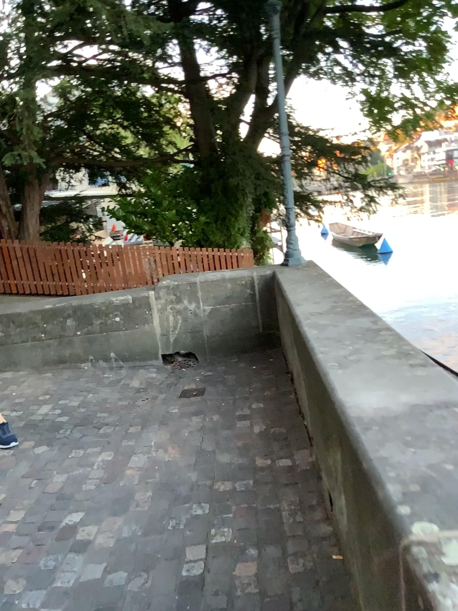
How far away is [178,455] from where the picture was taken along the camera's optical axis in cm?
299

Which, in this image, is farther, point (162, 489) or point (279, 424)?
point (279, 424)

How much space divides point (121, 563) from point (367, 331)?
1.50 meters

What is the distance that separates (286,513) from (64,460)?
146 cm

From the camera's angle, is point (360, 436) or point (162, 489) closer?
point (360, 436)

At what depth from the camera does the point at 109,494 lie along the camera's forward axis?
2.64m

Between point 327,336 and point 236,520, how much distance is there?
0.95m

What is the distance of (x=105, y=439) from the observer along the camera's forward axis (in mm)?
3322

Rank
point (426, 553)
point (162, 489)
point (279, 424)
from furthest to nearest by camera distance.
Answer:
1. point (279, 424)
2. point (162, 489)
3. point (426, 553)

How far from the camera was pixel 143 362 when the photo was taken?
4957 millimetres

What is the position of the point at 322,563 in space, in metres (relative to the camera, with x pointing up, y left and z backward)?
(-1.02, -0.36, -1.96)

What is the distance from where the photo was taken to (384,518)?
45.8 inches

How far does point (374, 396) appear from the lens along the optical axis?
5.67ft

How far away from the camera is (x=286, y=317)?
145 inches

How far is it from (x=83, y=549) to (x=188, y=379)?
87.6 inches

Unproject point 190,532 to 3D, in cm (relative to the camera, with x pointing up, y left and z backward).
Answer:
(-103, 16, -225)

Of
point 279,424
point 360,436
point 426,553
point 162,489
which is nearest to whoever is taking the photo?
point 426,553

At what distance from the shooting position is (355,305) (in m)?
3.04

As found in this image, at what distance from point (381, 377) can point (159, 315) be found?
329cm

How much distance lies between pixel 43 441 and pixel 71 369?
5.08 feet

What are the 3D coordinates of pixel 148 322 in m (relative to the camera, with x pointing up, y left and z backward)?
(-0.23, 0.78, -4.96)

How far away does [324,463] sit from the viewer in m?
2.37
